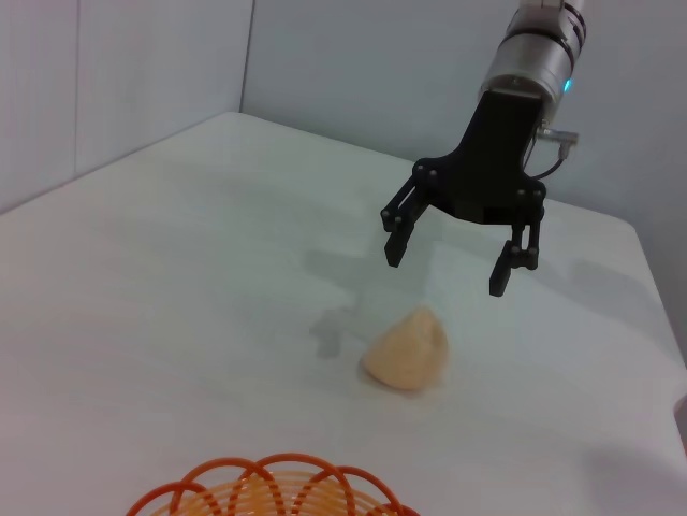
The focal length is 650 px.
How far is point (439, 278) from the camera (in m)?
0.623
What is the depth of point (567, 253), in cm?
74.7
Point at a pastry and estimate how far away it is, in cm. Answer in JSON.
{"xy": [409, 349], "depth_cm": 46.6}
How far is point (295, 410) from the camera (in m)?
0.424
